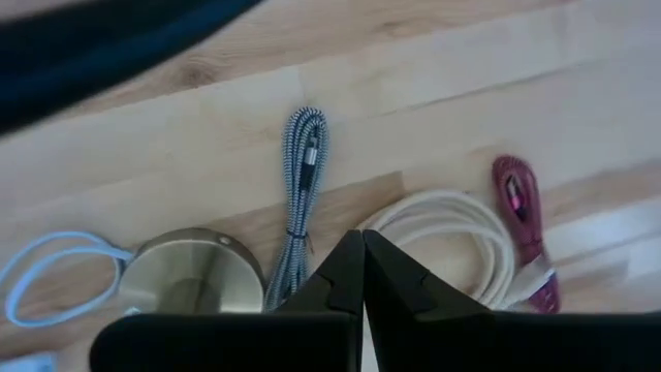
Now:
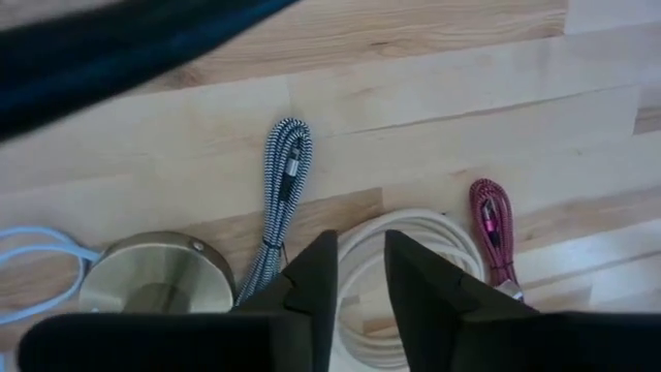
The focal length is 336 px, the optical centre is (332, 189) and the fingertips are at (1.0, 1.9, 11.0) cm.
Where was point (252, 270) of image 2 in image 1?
[278, 261]
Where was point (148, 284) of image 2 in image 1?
[180, 280]
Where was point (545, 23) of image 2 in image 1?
out of view
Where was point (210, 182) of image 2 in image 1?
[231, 177]
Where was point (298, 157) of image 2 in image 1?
[317, 146]
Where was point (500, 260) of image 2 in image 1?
[529, 238]
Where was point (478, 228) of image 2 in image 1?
[504, 206]
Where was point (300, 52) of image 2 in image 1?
[309, 40]
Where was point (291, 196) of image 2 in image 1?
[312, 185]
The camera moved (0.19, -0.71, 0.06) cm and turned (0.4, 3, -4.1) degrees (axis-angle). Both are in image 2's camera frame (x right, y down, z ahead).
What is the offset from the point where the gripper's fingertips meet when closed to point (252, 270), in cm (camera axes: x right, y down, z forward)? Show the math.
Same point in image 1: (278, 261)
Lens distortion: small, but the shift is too small to rely on once the turn is undone
Estimated depth ≈ 24.1 cm
Right of the camera = (x - centre x) * depth / focal length = (252 - 332) * 24.1 / 336 = -5.7 cm
Down from the camera = (y - centre y) * depth / focal length = (270 - 189) * 24.1 / 336 = 5.8 cm
From the fingertips = (right, down, depth) - fingertips = (-5.7, 5.8, 24.1) - (1.0, 1.9, 11.0) = (-6.7, 3.9, 13.1) cm
Between the fingers? no
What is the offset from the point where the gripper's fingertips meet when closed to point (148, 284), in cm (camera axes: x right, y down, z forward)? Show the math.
Same point in image 1: (180, 280)
Lens distortion: small
With the camera's turn undone = (180, 280) rotated by (-0.4, -3, 4.1) degrees = (152, 273)
Parallax in y = 273 - 284 = -11 px
Pixels from centre = 273 - 189 = 84 px
Depth = (focal length * move down - pixels from centre * move ahead) / parallax = (336 * (-0.71) - 84 * 0.06) / (-11) = (-238.56 - 5.04) / (-11) = -243.6 / (-11) = 22.1 cm
Right of the camera ≈ -12.2 cm
Down from the camera ≈ 6.4 cm
From the fingertips = (right, down, depth) - fingertips = (-12.2, 6.4, 22.1) - (1.0, 1.9, 11.0) = (-13.2, 4.5, 11.1) cm
Between the fingers? no
